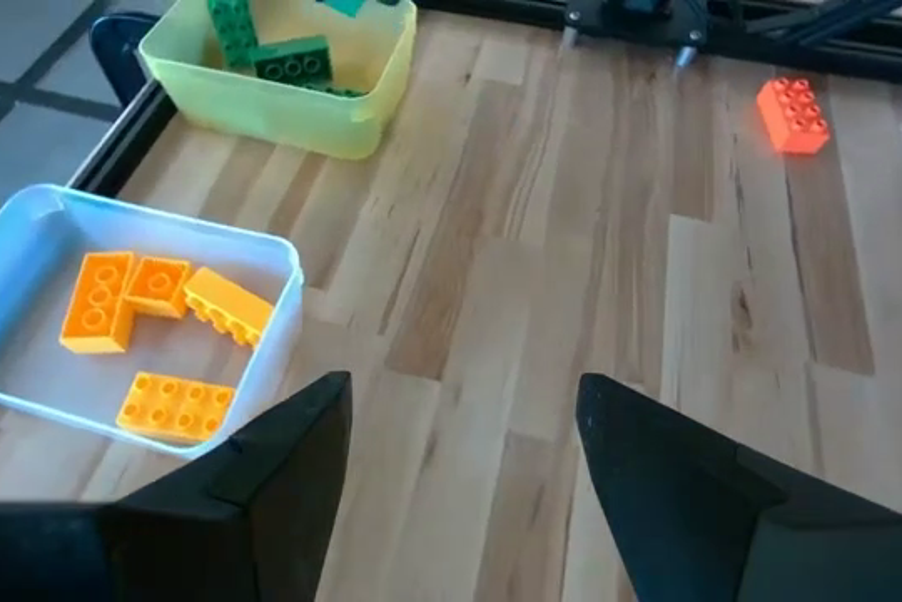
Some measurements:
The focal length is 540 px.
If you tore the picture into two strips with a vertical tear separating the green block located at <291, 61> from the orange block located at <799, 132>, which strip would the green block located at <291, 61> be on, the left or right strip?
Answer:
left
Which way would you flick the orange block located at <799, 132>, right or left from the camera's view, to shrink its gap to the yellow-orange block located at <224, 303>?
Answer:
left
